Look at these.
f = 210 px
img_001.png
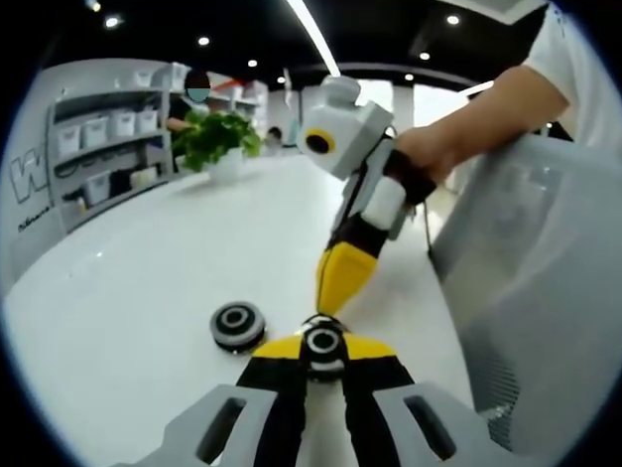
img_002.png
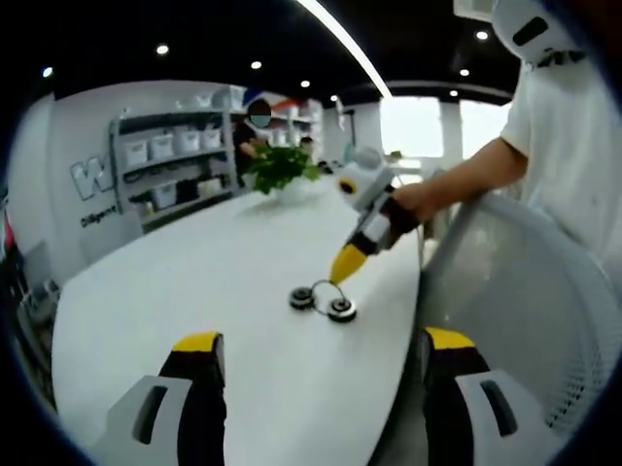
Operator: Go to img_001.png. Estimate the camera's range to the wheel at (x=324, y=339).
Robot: I'd estimate 12.2 centimetres.
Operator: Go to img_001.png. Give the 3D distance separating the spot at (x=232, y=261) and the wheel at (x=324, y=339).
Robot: That's roughly 16.4 centimetres.
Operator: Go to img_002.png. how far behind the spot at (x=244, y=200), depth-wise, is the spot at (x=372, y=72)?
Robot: Approximately 147.2 centimetres.
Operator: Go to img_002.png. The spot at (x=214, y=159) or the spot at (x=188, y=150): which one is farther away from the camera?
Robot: Probably the spot at (x=214, y=159).
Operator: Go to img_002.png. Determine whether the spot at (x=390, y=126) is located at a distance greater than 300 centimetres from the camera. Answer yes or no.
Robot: Yes
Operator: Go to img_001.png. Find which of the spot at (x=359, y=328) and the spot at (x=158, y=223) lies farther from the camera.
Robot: The spot at (x=158, y=223) is more distant.
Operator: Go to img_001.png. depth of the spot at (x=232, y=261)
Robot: About 24.4 centimetres.
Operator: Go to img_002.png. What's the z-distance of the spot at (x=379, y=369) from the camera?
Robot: It's about 19.3 centimetres away.
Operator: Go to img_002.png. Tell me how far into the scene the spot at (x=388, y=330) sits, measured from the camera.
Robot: Close to 24.6 centimetres.
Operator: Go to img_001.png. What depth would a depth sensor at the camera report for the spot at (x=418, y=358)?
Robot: That's 11.5 centimetres.
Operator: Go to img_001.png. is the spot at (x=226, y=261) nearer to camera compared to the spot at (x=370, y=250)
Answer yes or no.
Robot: No
